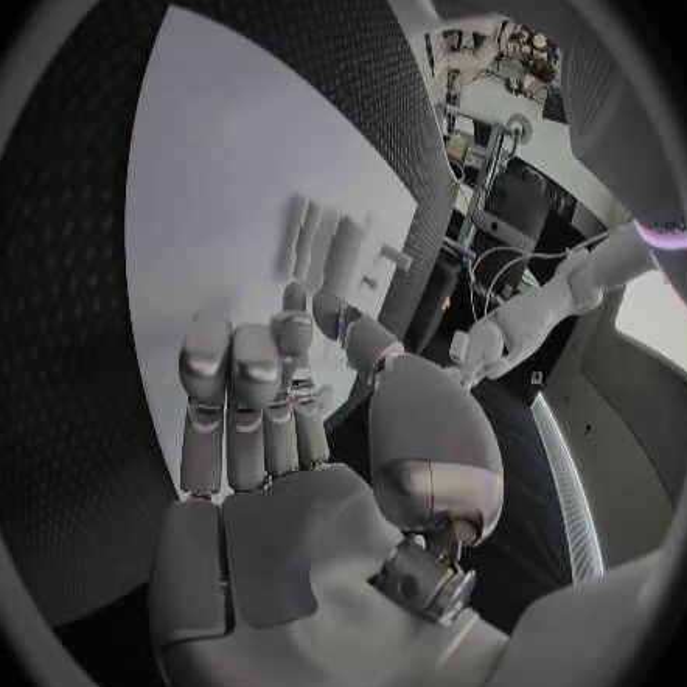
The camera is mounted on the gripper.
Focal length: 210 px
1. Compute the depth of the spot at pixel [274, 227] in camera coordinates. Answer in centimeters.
It's 13.7 centimeters away.
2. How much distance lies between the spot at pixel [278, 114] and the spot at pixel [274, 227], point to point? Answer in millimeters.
Straight line: 64 millimeters.
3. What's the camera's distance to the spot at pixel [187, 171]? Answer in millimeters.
Close to 74 millimeters.
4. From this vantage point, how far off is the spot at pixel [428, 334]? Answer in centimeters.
157.8 centimeters or so.
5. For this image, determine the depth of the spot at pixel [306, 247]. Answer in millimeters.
Roughly 171 millimeters from the viewpoint.
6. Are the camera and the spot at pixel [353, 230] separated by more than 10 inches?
No.
